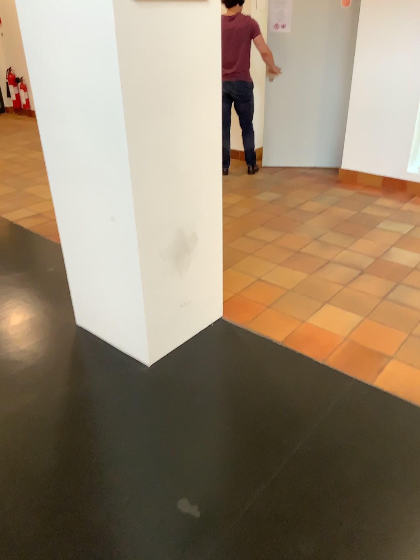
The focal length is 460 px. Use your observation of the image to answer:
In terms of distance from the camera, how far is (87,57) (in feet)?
5.78

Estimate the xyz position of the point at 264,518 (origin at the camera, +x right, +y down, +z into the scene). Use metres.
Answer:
(0.19, 0.85, 1.61)

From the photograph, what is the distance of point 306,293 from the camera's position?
9.51ft

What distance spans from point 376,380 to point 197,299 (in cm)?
98

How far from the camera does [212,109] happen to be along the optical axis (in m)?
2.12

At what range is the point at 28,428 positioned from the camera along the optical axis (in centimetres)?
198

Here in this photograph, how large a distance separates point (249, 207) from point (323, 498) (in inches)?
113

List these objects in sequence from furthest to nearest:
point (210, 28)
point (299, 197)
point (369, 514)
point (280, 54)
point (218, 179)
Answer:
point (280, 54), point (299, 197), point (218, 179), point (210, 28), point (369, 514)

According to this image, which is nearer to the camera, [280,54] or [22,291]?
[22,291]

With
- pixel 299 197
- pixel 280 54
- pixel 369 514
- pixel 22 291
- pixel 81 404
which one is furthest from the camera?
pixel 280 54

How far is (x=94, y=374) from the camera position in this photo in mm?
2285

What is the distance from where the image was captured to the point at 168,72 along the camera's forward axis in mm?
1855

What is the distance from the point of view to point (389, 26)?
4047 mm

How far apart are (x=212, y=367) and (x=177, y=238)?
0.67 m

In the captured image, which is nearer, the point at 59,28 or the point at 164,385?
the point at 59,28

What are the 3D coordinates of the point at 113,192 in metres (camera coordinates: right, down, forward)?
(-0.41, -0.35, 1.98)

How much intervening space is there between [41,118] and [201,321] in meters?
1.31

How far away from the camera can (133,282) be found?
216 centimetres

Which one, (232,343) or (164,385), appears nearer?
(164,385)

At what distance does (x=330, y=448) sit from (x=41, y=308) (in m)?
1.82

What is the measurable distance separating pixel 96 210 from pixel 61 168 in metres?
0.25

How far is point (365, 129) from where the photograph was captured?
4.52 metres

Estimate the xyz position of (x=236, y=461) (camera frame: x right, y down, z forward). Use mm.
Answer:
(107, 736, 1821)
